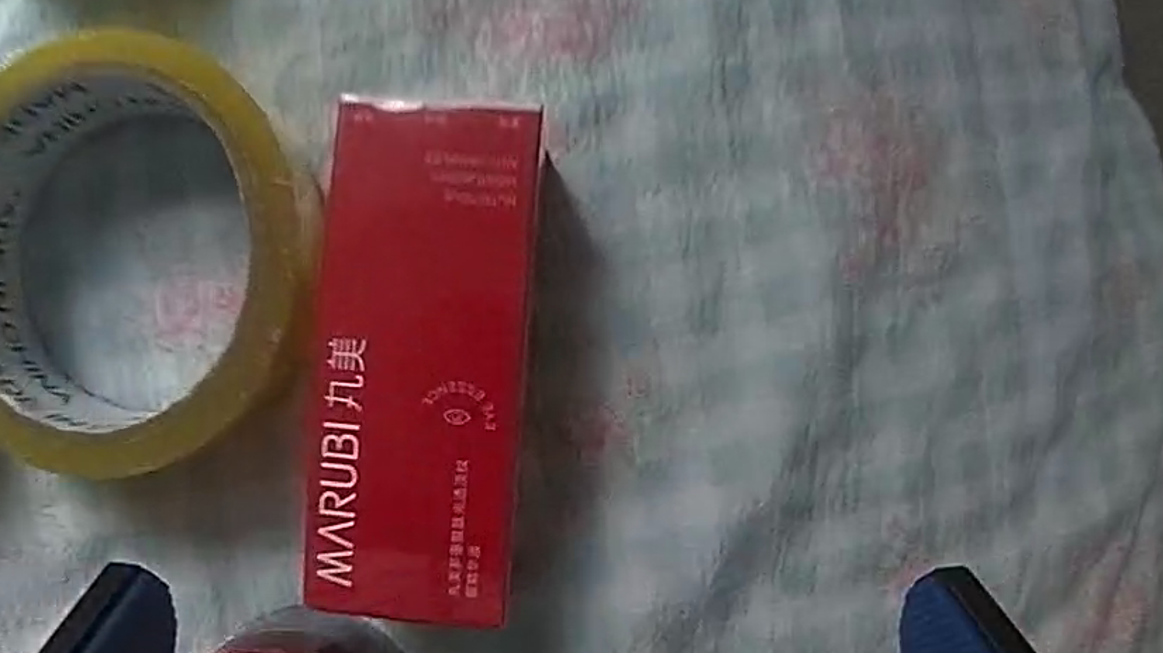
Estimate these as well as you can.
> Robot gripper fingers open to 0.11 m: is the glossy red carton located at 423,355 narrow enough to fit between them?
yep
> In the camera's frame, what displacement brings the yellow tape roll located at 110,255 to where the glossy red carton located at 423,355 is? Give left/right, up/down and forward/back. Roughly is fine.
right by 0.09 m / down by 0.03 m / back by 0.03 m
